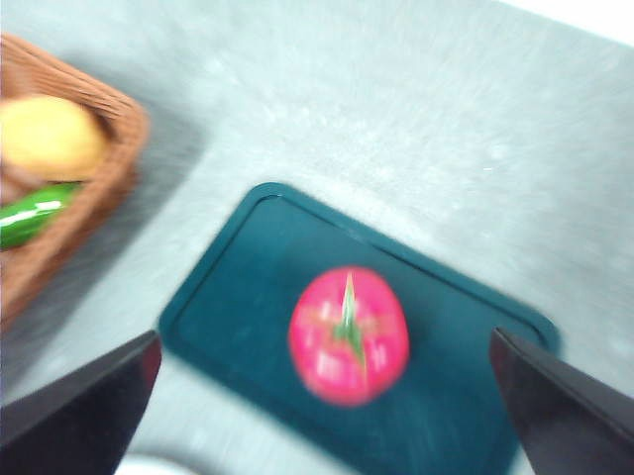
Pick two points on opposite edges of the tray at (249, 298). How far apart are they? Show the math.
Physical span ≈ 15.3 cm
Edge pixels: (311, 439), (407, 247)
Span in pixels = √((407 − 311)² + (439 − 247)²) = 215 px
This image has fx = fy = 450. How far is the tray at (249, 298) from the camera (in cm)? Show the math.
Depth = focal length × physical span ÷ span in pixels = 450 × 15.3 ÷ 215 = 32.0 cm
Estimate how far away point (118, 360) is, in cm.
10.3
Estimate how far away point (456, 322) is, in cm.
32.4
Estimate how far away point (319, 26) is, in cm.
43.4
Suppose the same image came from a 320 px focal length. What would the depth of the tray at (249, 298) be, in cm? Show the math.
Depth = focal length × physical span ÷ span in pixels = 320 × 15.3 ÷ 215 = 22.8 cm
